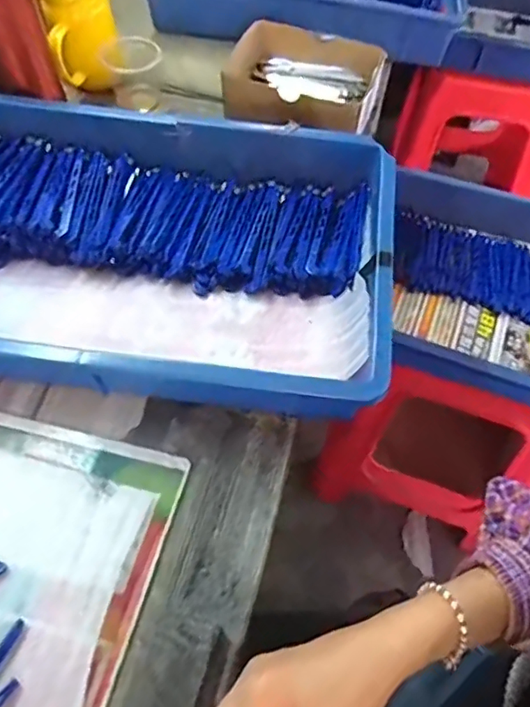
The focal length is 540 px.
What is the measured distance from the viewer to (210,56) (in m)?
0.721

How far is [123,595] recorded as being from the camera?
38.5 centimetres

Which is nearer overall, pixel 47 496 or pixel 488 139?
pixel 47 496

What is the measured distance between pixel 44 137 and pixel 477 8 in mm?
951

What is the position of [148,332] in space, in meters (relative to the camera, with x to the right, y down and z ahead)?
(-0.102, -0.019, 0.490)

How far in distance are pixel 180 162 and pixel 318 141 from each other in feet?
0.468

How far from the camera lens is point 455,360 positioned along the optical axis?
1.921 ft

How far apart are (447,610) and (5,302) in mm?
434

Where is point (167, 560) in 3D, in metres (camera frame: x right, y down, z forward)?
(-0.069, 0.148, 0.401)

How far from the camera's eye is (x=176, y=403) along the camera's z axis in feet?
1.528

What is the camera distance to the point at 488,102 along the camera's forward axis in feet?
3.191

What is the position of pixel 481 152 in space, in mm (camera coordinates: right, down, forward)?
(563, -524, 1369)

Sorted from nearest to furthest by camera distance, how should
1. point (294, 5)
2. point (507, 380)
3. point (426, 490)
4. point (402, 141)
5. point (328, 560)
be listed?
point (507, 380), point (294, 5), point (426, 490), point (328, 560), point (402, 141)

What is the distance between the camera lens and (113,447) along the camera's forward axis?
0.441 m

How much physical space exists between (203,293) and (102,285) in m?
0.091

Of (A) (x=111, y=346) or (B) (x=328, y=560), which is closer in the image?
(A) (x=111, y=346)

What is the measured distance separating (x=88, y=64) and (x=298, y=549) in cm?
83.8

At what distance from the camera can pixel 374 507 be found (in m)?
0.997

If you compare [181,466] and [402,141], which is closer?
[181,466]

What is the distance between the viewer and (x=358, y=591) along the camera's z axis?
98.9 centimetres

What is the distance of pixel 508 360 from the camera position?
65.7 centimetres

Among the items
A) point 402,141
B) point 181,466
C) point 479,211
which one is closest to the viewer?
point 181,466

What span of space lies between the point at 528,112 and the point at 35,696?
1108 millimetres
